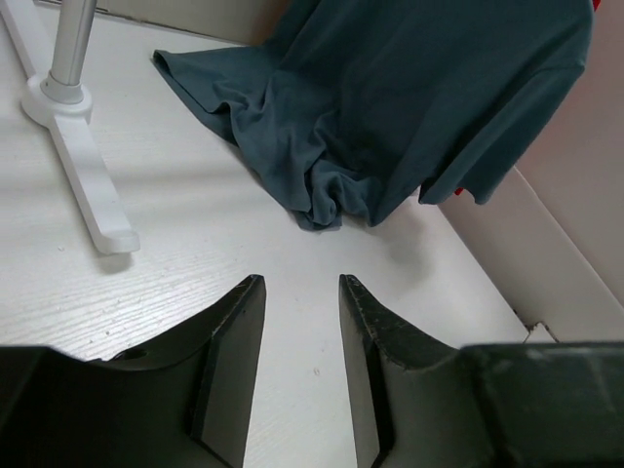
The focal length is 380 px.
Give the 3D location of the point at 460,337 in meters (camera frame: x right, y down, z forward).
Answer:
(0.222, 0.149, 0.577)

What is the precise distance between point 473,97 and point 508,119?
0.059 meters

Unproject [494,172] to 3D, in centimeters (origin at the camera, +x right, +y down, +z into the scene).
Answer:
(23.8, -8.9, 50.2)

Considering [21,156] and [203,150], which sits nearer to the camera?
[21,156]

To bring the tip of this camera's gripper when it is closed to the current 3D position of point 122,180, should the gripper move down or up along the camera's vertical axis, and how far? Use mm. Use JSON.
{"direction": "up", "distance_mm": 77}

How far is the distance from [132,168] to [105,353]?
0.202 meters

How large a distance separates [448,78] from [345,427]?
1.496 ft

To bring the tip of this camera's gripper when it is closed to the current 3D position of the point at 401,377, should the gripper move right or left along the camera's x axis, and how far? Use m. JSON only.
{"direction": "right", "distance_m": 0.017}

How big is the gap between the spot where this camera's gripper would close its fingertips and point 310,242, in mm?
353

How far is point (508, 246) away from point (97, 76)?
74.2cm

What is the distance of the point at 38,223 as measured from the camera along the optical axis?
0.323 metres

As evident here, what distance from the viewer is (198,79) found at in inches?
21.35

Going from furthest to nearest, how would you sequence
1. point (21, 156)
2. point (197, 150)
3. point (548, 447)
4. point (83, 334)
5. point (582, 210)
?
1. point (582, 210)
2. point (197, 150)
3. point (21, 156)
4. point (83, 334)
5. point (548, 447)

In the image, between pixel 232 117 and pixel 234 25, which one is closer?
pixel 232 117

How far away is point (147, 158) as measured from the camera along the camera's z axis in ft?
1.400

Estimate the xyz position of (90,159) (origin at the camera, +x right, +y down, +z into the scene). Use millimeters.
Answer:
(-214, -77, 361)

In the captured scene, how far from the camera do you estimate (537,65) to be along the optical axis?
446mm

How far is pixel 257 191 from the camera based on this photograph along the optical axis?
0.498 meters

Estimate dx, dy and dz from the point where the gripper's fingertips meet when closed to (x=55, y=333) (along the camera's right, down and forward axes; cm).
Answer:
(-19.1, 5.5, 13.7)

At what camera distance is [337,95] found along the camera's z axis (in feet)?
2.147

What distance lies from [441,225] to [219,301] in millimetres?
683

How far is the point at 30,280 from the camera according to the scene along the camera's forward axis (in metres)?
0.296

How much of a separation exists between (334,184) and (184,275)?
0.773 ft

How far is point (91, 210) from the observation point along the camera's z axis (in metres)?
0.335

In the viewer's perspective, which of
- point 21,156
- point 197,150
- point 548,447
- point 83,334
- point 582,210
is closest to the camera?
point 548,447

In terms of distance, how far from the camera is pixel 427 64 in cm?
53.4
